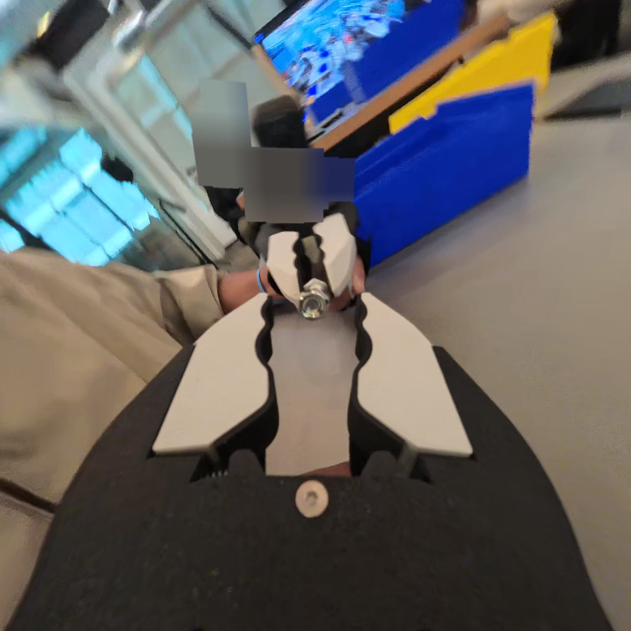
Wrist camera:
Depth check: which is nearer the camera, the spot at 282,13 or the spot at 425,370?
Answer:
The spot at 425,370.
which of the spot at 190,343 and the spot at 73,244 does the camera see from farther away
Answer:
The spot at 73,244.
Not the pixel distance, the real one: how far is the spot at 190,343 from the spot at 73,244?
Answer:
518.5 cm.
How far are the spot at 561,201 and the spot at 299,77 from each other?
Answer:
388.1 cm.
